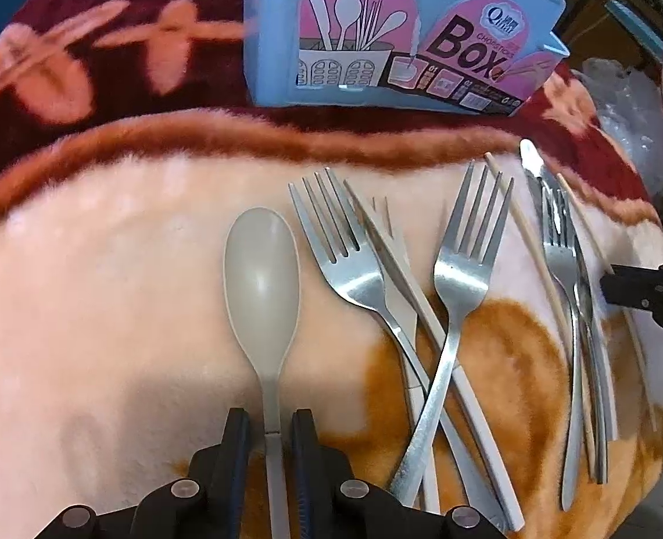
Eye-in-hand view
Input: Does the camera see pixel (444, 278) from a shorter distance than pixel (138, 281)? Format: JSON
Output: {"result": false}
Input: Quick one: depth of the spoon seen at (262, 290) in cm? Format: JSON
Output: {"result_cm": 12.2}
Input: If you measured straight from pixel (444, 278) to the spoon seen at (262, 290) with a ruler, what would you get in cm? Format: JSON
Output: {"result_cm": 7.3}
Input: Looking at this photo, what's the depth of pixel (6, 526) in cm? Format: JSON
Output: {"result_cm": 7.1}
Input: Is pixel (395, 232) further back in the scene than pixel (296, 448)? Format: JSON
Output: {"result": true}
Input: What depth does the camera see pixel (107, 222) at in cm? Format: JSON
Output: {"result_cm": 12.5}
